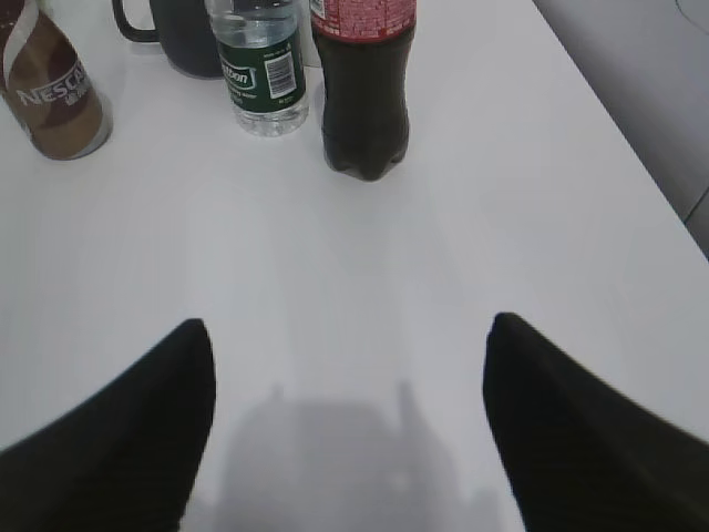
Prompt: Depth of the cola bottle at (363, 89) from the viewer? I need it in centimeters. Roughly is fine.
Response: 34 cm.

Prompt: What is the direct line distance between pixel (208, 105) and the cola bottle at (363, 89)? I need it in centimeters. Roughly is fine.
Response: 17 cm.

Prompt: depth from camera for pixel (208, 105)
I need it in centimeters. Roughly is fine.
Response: 45 cm.

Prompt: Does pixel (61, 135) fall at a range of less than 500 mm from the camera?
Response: Yes.

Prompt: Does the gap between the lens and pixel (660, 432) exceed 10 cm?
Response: No.

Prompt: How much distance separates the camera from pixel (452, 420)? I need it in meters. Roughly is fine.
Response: 0.30 m.

